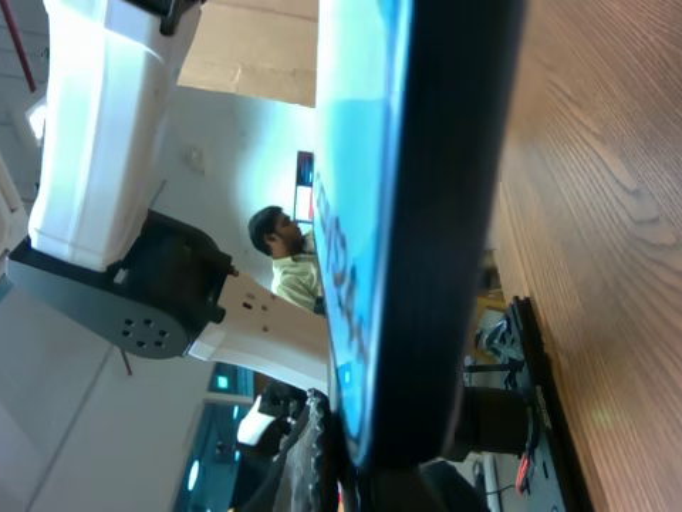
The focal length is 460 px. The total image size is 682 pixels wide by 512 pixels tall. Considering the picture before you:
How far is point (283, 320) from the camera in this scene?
375 millimetres

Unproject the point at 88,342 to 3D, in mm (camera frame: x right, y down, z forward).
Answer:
(-1826, 624, 3399)

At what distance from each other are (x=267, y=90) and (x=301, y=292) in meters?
1.354

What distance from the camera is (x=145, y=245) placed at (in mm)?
348

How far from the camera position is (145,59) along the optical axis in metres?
0.226

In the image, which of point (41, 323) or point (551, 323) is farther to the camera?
point (41, 323)

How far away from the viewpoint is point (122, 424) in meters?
3.436

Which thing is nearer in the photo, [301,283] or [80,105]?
[80,105]

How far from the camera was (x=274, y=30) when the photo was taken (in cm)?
74.9

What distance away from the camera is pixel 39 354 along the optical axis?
291.2 cm

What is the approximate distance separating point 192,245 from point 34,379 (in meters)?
3.176

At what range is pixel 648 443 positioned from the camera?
319mm

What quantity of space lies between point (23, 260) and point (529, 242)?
1.659ft

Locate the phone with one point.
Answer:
[442, 214]

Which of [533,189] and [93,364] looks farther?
[93,364]

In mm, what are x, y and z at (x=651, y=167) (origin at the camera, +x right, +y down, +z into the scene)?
(248, -71, 355)

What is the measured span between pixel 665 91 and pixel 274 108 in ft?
10.712

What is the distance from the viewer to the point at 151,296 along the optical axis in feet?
1.050
